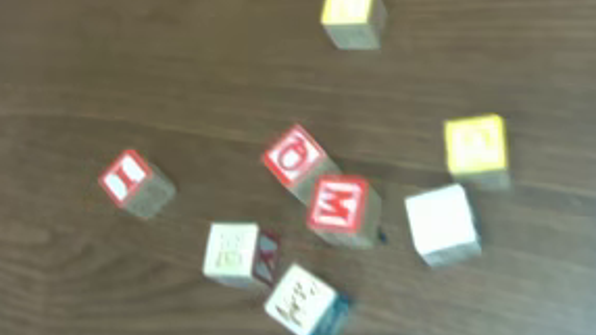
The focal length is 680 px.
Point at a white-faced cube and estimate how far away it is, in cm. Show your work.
Pixel: (442, 225)
Opposite edges: (414, 233), (474, 218)
Span in pixels = sqrt((474 - 414)**2 + (233 - 218)**2) = 62 px
True span ~ 3.1 cm
Distance from the camera = focal length * true span / span in pixels = 680 * 3.1 / 62 = 34.0 cm
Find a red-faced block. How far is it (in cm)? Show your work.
Pixel: (299, 161)
Opposite edges: (280, 182), (318, 146)
Span in pixels = sqrt((318 - 280)**2 + (182 - 146)**2) = 52 px
True span ~ 2.9 cm
Distance from the camera = focal length * true span / span in pixels = 680 * 2.9 / 52 = 37.9 cm
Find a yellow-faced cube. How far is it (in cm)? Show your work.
Pixel: (355, 7)
Opposite edges: (324, 15), (386, 15)
Span in pixels = 386 - 324 = 62 px
True span ~ 4.0 cm
Distance from the camera = focal length * true span / span in pixels = 680 * 4.0 / 62 = 43.9 cm
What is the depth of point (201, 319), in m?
0.401
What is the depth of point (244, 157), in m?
0.434
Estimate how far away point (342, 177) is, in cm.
36.9
